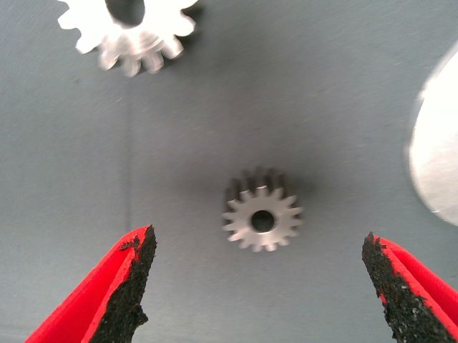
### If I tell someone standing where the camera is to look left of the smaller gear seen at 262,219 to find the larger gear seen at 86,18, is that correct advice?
Yes.

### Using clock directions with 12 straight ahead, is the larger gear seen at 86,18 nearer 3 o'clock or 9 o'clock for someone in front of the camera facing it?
3 o'clock.

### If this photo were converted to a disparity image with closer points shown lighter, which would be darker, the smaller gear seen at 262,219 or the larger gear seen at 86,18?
The smaller gear.

